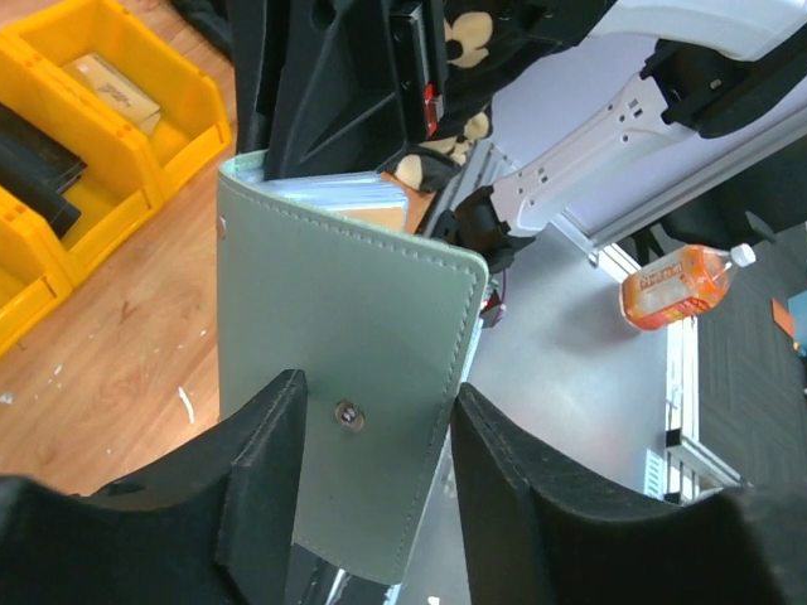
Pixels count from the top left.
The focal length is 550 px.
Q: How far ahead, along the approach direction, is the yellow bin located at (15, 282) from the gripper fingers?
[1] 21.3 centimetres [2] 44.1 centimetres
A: 1
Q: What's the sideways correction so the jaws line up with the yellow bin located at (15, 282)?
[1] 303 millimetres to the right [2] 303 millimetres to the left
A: 2
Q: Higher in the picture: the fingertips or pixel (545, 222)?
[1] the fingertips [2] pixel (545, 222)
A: 2
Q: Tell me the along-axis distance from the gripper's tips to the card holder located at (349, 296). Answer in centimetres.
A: 0.7 centimetres.
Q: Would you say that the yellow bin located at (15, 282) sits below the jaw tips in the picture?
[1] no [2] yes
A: 1
